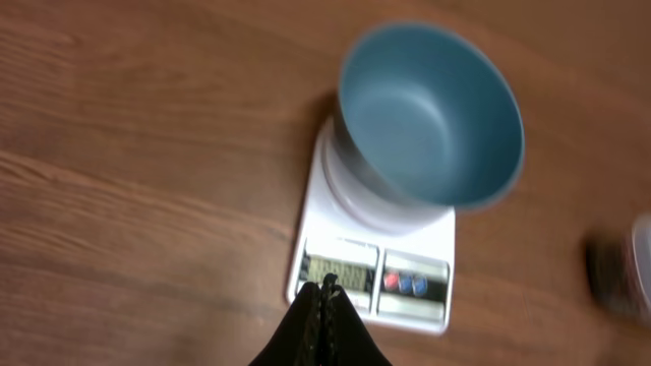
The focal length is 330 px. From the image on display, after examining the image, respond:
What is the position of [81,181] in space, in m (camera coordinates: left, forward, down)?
(0.200, 0.268, -0.002)

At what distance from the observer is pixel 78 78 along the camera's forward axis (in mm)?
294

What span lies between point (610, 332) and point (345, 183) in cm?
35.5

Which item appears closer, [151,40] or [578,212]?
[151,40]

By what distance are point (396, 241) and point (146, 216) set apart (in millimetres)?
217

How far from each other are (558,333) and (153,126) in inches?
18.12

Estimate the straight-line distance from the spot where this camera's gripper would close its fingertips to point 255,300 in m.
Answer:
0.200

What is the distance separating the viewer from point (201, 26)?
1.137ft

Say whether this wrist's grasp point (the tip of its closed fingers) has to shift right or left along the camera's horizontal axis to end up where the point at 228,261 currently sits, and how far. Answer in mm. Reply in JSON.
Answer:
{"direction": "left", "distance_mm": 82}

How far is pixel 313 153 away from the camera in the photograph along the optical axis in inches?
12.49

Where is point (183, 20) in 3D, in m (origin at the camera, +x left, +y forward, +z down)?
(0.149, 0.343, -0.170)

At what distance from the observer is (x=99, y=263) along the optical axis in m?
0.253

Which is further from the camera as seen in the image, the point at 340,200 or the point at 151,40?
the point at 151,40

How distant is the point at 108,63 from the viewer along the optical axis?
1.004ft

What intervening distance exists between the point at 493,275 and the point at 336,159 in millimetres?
214

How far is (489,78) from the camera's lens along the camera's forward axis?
0.290 metres

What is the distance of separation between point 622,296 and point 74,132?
0.557 m

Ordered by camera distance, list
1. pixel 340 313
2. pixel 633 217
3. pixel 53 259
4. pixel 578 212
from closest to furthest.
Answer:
pixel 340 313, pixel 53 259, pixel 578 212, pixel 633 217

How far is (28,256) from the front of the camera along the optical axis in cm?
24.2

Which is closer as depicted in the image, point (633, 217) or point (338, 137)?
point (338, 137)

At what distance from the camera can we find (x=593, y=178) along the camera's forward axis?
0.442 meters

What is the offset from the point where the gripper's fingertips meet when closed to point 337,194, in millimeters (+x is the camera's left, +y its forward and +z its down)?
(-11, 199, -24)

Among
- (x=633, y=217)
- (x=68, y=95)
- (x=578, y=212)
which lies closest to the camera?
(x=68, y=95)

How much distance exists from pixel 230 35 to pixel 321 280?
271 millimetres

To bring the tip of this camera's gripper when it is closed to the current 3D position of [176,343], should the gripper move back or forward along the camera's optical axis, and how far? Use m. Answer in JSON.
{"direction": "forward", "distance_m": 0.155}

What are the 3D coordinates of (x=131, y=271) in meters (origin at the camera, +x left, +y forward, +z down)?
(0.153, 0.257, 0.069)

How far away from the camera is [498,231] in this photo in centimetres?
36.9
